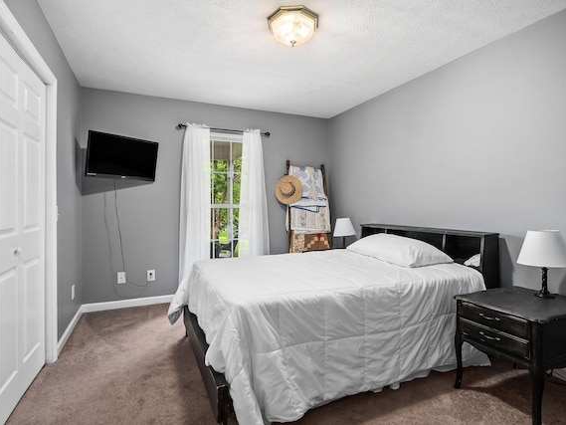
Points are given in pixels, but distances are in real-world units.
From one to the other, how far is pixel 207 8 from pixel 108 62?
1380mm

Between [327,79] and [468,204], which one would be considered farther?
[327,79]

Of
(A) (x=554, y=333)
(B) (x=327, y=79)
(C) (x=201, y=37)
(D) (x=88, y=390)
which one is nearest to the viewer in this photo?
(A) (x=554, y=333)

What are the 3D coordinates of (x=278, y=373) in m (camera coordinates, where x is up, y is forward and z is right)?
(-0.84, 1.67, -0.03)

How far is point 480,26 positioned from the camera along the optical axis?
94.3 inches

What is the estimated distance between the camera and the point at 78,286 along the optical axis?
3357 mm

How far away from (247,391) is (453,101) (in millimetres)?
2947

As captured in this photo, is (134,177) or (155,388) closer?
(155,388)

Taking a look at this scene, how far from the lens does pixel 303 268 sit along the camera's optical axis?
8.37 ft

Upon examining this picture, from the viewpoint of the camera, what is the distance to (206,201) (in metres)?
4.05

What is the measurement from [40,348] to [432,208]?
3512mm

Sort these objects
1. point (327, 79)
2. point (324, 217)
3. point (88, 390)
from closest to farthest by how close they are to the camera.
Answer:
point (88, 390) → point (327, 79) → point (324, 217)

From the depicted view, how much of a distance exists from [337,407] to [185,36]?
284 cm

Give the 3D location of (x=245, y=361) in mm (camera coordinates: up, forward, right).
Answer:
(-759, 1624, -192)

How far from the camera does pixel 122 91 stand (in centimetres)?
370

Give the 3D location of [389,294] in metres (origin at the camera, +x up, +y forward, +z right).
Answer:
(-0.52, 2.06, 0.68)

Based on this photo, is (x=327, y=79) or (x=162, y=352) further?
(x=327, y=79)

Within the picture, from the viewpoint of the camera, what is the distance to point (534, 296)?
2.08 metres

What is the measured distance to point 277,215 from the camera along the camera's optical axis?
14.9ft

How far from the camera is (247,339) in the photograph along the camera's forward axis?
65.5 inches

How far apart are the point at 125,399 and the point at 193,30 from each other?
2.61 meters

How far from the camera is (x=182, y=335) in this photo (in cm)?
293

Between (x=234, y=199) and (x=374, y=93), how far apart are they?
2209 mm
